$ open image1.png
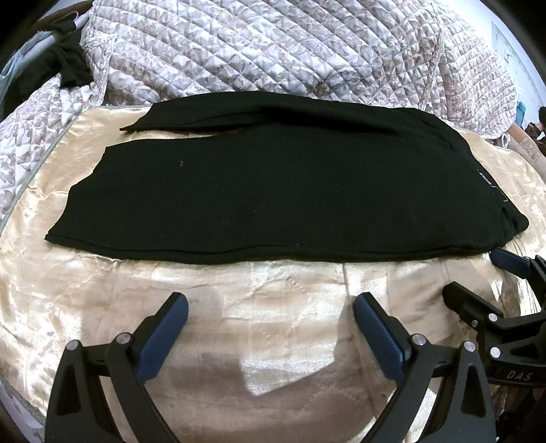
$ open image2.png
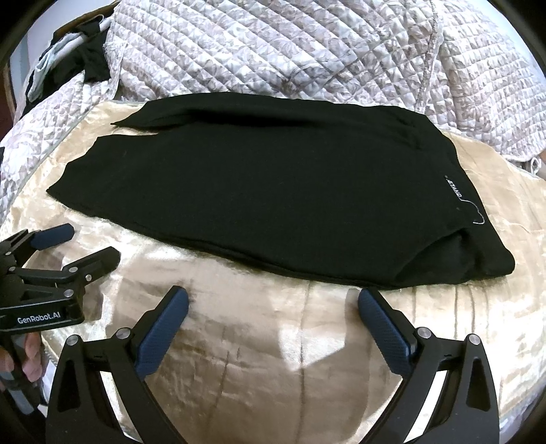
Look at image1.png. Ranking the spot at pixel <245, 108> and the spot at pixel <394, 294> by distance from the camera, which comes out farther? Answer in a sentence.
When the spot at pixel <245, 108> and the spot at pixel <394, 294> are compared by camera distance, the farther is the spot at pixel <245, 108>.

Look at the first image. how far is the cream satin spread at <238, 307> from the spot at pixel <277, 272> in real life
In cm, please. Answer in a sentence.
Measured point to point, the spot at pixel <277, 272> and the cream satin spread at <238, 307> are 3.1cm apart.

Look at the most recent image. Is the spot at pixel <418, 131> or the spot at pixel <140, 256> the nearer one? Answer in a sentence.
Between the spot at pixel <140, 256> and the spot at pixel <418, 131>, the nearer to the camera turns out to be the spot at pixel <140, 256>.

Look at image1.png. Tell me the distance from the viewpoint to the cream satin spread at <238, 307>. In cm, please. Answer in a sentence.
From where the picture was taken, the cream satin spread at <238, 307> is about 10.9cm away.

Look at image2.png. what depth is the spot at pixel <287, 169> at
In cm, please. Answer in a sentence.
The spot at pixel <287, 169> appears at a camera distance of 16.0cm.

